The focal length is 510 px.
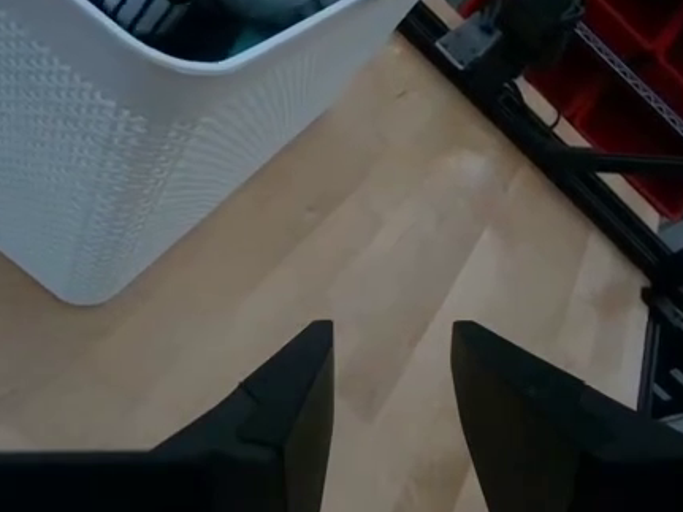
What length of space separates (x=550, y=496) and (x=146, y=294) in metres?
0.311

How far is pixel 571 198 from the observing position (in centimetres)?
68.9

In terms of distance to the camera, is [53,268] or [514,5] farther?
[514,5]

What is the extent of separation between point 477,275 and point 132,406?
1.126ft

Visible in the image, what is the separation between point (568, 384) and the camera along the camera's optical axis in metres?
0.075

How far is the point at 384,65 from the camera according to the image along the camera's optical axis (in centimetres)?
61.7

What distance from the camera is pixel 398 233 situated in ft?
1.588

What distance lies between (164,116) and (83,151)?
0.134 feet

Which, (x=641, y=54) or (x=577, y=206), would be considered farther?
(x=641, y=54)

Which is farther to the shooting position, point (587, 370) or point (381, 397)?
point (587, 370)

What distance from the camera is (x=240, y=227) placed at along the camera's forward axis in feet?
1.304

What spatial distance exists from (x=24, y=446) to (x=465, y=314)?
35.3cm

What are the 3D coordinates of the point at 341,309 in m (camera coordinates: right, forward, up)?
(0.000, 0.408, -0.043)

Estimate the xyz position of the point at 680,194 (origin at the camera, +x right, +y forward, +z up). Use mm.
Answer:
(1248, 1854, 227)

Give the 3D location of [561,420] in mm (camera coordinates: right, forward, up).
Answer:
(28, 64, -21)

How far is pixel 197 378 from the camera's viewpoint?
32.6 cm

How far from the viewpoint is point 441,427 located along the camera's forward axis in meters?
0.402

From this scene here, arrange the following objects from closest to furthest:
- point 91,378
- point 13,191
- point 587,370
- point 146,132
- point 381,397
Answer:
1. point 146,132
2. point 13,191
3. point 91,378
4. point 381,397
5. point 587,370

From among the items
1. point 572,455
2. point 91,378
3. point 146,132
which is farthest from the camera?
point 91,378

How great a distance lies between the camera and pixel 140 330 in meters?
0.323

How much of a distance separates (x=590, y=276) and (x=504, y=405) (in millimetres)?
612

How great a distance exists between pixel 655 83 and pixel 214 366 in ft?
6.109

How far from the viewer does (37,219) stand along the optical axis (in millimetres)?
229
